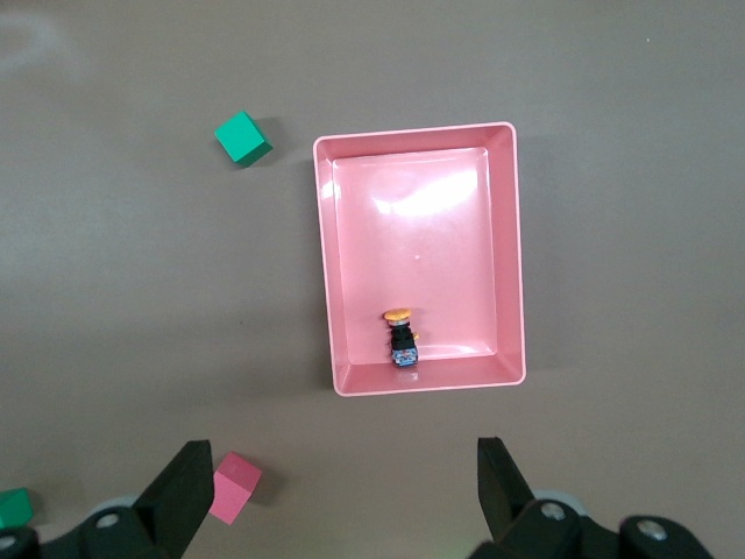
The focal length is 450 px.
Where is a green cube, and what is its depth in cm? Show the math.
Position in the image: (243, 139)
Edge pixels: (229, 120), (257, 160)
Apparent size = sqrt((257 - 229)^2 + (160 - 120)^2) = 49 px
Actual size ≈ 6.2 cm
Depth = focal length * actual size / apparent size = 450 * 6.2 / 49 = 56.9 cm
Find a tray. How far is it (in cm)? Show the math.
Position in the image: (508, 249)
Edge pixels: (413, 131), (432, 390)
Apparent size = sqrt((432 - 413)^2 + (390 - 131)^2) = 260 px
Actual size ≈ 32.5 cm
Depth = focal length * actual size / apparent size = 450 * 32.5 / 260 = 56.2 cm
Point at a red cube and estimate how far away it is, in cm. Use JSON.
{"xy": [232, 486], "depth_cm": 63.2}
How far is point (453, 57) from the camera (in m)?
0.61
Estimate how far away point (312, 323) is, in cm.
66.2
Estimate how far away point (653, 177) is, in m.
0.62
